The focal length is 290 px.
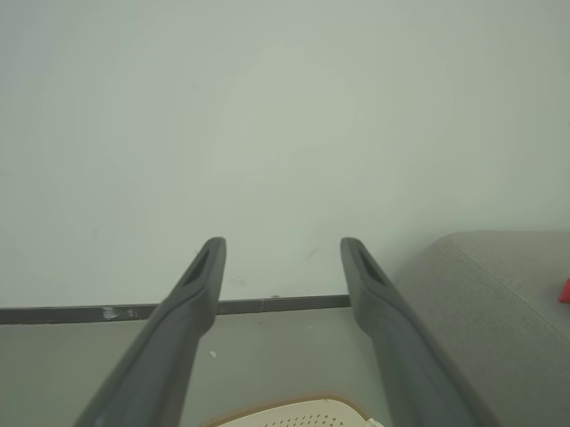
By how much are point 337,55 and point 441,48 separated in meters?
0.19

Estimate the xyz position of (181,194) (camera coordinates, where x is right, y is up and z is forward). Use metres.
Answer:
(-0.187, 0.035, 0.528)

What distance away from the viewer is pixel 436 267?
587 millimetres

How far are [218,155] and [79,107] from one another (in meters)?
0.21

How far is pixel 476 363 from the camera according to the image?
46.9 cm

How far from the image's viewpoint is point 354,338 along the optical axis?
2.393 ft

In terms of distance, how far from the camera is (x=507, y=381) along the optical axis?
0.42m

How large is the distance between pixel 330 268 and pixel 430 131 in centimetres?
37.8

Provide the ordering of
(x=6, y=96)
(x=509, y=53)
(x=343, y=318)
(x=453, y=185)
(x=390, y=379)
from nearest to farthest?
(x=390, y=379) → (x=6, y=96) → (x=509, y=53) → (x=453, y=185) → (x=343, y=318)

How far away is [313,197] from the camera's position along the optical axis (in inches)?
23.63

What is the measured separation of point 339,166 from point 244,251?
0.877 feet

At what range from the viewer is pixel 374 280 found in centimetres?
9.9

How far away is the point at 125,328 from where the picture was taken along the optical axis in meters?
0.62

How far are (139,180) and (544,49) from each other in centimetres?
80.2

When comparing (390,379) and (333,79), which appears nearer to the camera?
(390,379)

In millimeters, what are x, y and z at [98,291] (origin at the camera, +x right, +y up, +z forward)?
(-387, -162, 590)

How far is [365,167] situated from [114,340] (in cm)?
62.8

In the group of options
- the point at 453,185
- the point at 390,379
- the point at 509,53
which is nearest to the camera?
the point at 390,379

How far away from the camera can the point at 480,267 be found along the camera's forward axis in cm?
51.7

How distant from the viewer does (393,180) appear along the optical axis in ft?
2.06

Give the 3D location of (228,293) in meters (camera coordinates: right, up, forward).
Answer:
(-0.134, -0.191, 0.681)

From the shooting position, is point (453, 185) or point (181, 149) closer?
point (181, 149)

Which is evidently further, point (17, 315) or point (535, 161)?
point (535, 161)
